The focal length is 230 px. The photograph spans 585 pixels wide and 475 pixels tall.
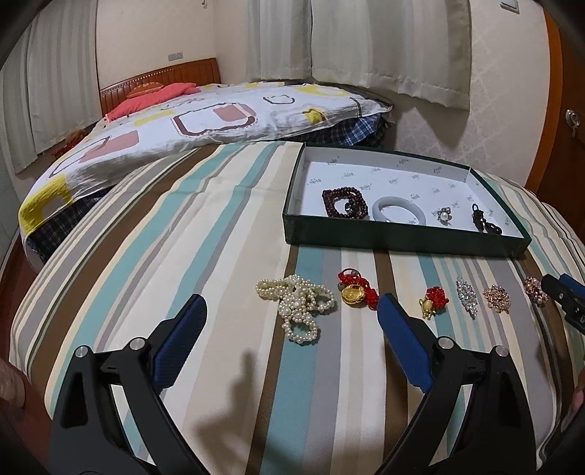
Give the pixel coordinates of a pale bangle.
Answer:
[398, 210]

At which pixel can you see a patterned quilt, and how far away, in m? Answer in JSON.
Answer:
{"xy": [204, 121], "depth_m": 0.581}

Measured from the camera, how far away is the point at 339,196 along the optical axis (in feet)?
0.909

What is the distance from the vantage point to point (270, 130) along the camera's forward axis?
635mm

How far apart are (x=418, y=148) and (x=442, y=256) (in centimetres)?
91.4

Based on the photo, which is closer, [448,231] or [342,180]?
[448,231]

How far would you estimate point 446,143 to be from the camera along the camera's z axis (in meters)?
0.748

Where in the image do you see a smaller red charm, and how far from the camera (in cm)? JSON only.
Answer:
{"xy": [433, 301], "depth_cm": 15.5}

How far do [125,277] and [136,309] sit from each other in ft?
0.159

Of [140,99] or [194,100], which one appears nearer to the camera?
[194,100]

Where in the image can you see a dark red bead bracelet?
(344, 203)

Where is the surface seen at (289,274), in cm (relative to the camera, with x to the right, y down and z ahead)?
(-0.3, 3.4, 19.5)

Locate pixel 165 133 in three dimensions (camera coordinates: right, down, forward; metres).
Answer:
(-0.357, -0.286, 0.511)

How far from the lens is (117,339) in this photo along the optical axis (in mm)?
134

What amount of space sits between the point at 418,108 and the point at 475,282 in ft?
3.066

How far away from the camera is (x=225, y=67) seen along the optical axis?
1911mm

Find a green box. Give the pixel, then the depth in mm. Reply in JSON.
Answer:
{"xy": [402, 241], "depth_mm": 201}

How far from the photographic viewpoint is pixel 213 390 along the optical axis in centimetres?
11.7

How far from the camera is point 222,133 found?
553 mm

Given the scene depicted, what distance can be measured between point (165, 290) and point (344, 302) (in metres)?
0.158

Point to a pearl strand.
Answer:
(297, 305)

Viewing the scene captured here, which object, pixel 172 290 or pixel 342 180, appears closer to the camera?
pixel 172 290

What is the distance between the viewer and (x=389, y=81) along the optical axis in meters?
0.746
